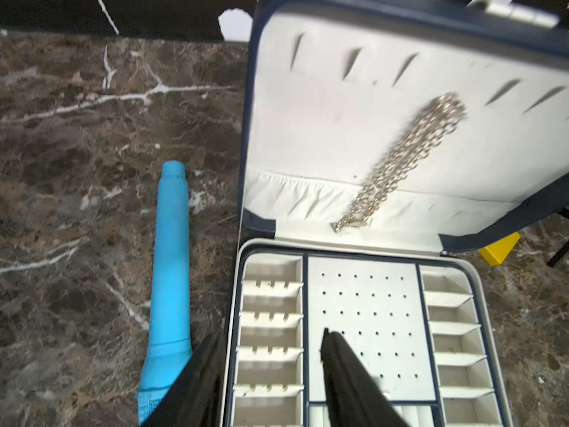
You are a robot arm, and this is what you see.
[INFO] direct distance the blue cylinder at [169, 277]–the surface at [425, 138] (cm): 22.6
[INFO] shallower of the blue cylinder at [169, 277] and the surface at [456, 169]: surface at [456, 169]
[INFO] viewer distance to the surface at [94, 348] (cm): 21.7
